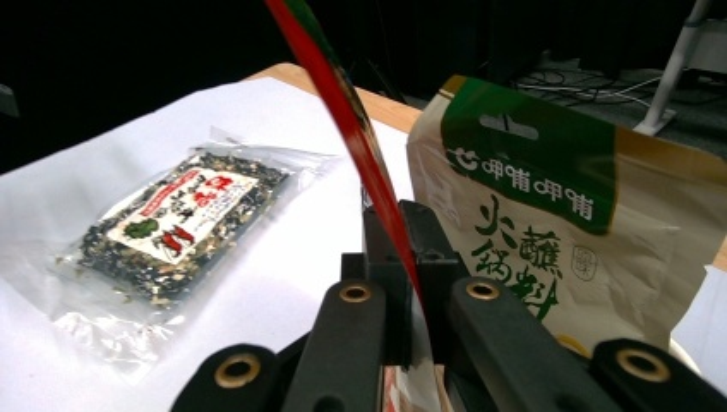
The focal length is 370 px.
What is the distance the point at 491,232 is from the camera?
0.549 feet

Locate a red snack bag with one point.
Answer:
(343, 112)

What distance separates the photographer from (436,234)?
0.09m

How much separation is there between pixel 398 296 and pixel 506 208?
0.10m

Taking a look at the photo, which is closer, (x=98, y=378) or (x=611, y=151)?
(x=611, y=151)

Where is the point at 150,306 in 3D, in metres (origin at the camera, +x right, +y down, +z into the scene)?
(-0.167, 0.079, 0.291)

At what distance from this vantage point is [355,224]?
0.34m

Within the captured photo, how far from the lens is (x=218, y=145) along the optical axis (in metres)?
0.47

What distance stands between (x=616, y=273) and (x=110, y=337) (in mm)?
333

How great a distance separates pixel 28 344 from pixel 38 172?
0.31 meters

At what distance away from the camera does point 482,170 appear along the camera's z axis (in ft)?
0.51

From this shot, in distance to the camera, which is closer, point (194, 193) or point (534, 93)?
point (194, 193)

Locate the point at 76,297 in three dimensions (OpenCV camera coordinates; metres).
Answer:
(-0.250, 0.080, 0.322)

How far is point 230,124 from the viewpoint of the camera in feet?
1.72

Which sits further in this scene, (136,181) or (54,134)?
(54,134)

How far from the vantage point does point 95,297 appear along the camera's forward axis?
1.011 ft

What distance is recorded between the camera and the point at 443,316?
0.255 feet

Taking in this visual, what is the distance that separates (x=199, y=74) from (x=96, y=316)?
1.09 metres
